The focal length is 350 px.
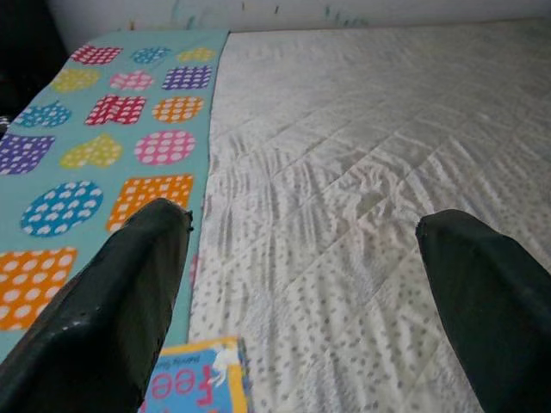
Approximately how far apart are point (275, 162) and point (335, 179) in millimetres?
125

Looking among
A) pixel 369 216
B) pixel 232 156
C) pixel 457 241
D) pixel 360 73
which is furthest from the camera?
pixel 360 73

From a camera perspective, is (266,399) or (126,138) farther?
(126,138)

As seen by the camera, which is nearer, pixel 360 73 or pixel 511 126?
pixel 511 126

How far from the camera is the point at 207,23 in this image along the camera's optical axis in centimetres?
126.6

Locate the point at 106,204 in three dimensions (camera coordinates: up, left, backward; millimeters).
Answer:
(-1, 302, -627)

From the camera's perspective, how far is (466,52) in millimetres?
1099

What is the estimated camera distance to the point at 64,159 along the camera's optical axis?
0.728 meters

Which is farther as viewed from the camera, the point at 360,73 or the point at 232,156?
the point at 360,73

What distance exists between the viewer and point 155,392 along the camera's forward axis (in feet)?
1.267

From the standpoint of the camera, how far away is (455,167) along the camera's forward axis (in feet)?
2.211

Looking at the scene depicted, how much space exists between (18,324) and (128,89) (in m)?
0.663

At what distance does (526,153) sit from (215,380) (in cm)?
71.4

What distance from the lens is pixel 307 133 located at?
773 mm

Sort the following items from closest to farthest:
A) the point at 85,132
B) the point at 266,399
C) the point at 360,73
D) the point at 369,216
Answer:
the point at 266,399 → the point at 369,216 → the point at 85,132 → the point at 360,73

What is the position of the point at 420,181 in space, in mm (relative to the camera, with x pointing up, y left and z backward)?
(40, -264, -644)

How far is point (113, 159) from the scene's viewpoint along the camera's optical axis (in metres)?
0.722

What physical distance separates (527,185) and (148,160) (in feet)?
2.356

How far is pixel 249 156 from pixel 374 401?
485 mm

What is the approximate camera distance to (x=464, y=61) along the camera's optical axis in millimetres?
1048

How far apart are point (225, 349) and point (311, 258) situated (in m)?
0.179

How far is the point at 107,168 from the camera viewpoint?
2.302ft

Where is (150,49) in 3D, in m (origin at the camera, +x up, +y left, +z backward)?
(0.494, 0.402, -1.124)
